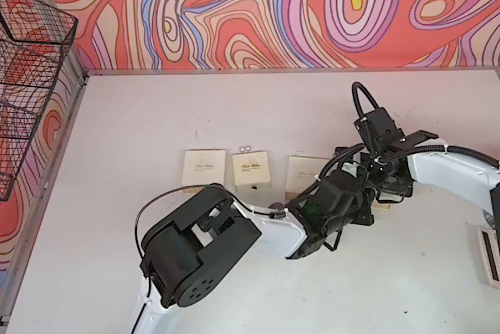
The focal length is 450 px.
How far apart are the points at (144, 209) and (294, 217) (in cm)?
26.8
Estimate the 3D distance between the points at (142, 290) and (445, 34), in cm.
96.0
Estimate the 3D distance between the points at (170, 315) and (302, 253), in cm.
24.4
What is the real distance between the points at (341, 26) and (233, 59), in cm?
30.3
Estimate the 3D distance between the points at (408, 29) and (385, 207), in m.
0.481
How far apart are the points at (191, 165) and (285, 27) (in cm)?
43.1
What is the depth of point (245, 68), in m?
1.261
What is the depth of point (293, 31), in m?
1.169
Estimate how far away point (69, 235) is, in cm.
92.5
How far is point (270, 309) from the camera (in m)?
0.836
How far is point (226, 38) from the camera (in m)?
1.183
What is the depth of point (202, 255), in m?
0.527
